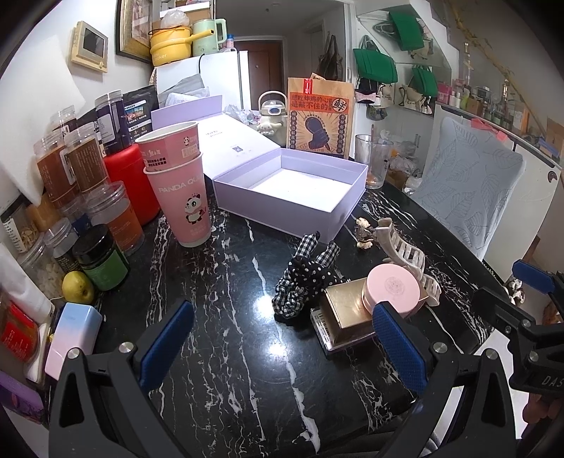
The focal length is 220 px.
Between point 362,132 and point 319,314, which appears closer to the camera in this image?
point 319,314

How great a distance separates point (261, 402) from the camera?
0.495ft

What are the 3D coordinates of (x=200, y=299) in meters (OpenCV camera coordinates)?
(-0.098, 0.074, 0.240)

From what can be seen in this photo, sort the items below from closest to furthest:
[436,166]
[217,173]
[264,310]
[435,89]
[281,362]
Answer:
[281,362] < [264,310] < [217,173] < [436,166] < [435,89]

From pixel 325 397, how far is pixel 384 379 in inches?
2.33

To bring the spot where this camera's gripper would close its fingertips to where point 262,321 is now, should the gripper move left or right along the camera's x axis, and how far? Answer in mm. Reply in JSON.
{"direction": "left", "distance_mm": 20}

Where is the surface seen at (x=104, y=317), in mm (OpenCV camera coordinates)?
(-241, 108, 206)

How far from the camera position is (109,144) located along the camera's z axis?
0.876 ft

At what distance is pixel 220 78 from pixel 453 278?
1.237m

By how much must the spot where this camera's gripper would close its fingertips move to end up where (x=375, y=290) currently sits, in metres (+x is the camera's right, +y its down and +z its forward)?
(0.073, 0.006, 0.024)

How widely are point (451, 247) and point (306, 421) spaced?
0.346 meters

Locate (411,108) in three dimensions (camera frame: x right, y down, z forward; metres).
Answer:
(1.469, -1.468, 1.788)

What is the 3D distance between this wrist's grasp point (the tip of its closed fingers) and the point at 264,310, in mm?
110

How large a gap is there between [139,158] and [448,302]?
0.533 meters

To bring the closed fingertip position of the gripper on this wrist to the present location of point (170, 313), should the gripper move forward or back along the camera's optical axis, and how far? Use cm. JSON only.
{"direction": "back", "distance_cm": 4.1}

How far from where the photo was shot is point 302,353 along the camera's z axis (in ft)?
0.619

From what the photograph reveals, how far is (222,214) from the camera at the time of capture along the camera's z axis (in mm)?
381

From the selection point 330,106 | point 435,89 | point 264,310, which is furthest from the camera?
point 435,89

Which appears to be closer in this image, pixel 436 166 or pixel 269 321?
pixel 269 321

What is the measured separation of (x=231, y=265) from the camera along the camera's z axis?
0.930 feet

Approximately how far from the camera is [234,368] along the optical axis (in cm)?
17.7

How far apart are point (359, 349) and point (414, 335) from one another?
0.136 metres

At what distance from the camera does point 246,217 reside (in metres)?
0.367

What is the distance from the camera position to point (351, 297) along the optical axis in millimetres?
175

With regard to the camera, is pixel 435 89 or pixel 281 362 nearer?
pixel 281 362

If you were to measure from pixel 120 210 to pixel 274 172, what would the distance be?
35.4 cm

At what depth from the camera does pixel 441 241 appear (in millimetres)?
304
